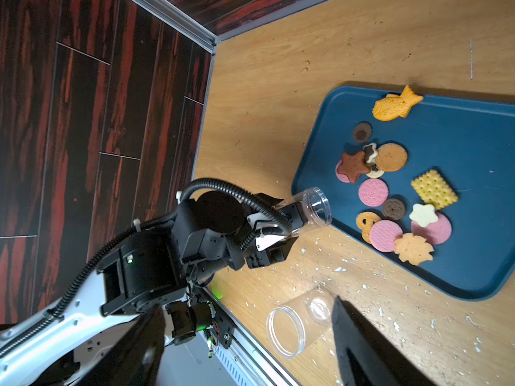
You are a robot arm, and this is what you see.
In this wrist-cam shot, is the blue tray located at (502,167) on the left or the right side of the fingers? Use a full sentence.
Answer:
Compared with the jaws, the blue tray located at (502,167) is off to the right.
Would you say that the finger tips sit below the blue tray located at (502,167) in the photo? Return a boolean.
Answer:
True.
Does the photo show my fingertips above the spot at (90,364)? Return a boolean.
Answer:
True.
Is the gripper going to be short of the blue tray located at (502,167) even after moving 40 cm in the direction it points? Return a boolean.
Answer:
False
